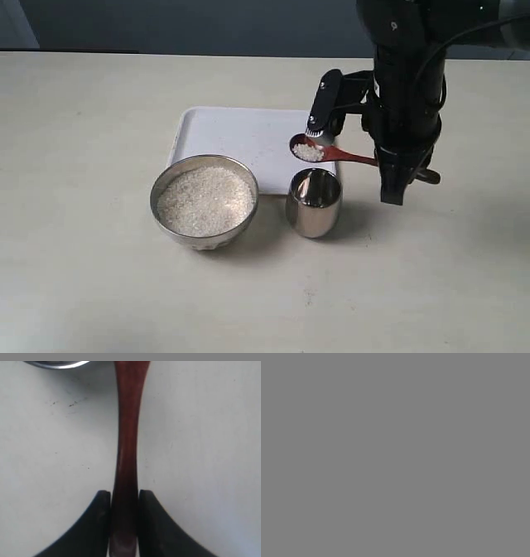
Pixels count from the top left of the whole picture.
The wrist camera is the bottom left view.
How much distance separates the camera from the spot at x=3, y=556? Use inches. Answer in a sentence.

Measured from the camera, the spot at x=3, y=556 is 11.7 inches away.

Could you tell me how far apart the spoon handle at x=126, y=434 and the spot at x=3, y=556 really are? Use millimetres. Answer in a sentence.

Going straight from the spoon handle at x=126, y=434 to the spot at x=3, y=556 covers 280 millimetres.

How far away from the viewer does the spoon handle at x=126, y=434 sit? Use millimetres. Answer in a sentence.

The distance between the lens and the spoon handle at x=126, y=434 is 97 millimetres.

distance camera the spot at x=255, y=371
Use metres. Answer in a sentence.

Along the camera's viewing axis, the spot at x=255, y=371 is 0.229 metres out.

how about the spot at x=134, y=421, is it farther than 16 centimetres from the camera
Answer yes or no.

No

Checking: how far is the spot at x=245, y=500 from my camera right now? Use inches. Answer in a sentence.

Relative to the camera, the spot at x=245, y=500 sits at a depth of 13.4 inches.

